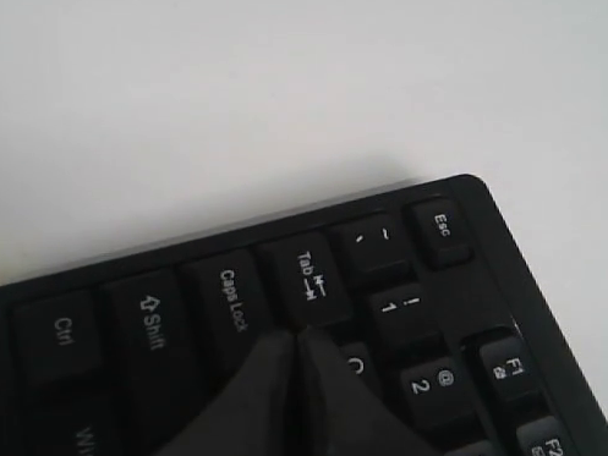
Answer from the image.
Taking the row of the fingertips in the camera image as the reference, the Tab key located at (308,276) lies above it.
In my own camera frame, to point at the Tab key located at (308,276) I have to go up.
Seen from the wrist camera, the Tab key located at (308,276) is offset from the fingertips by 0.4 centimetres to the right.
